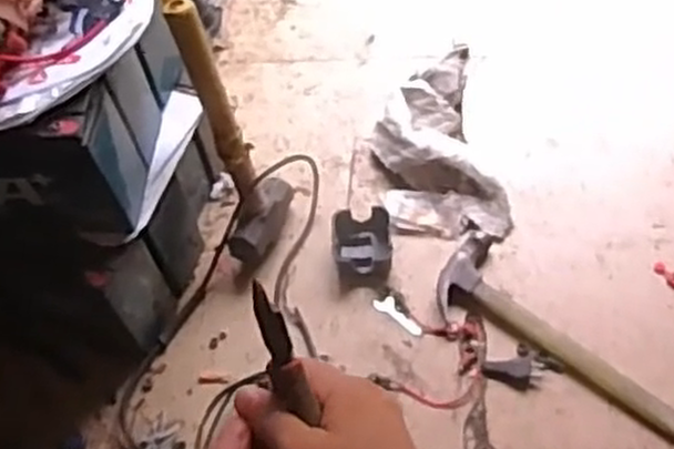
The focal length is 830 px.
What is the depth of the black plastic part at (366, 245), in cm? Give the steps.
Opposite edges: (374, 205), (374, 284)
True size ≈ 9.6 cm
Apparent size = 284 − 205 = 79 px
Depth = focal length × true size / apparent size = 830 × 9.6 / 79 = 100.9 cm
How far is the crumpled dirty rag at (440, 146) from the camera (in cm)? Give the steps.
Opposite edges: (452, 49), (502, 240)
True size ≈ 26.4 cm
Apparent size = √((502 − 452)² + (240 − 49)²) = 197 px
Depth = focal length × true size / apparent size = 830 × 26.4 / 197 = 111.2 cm
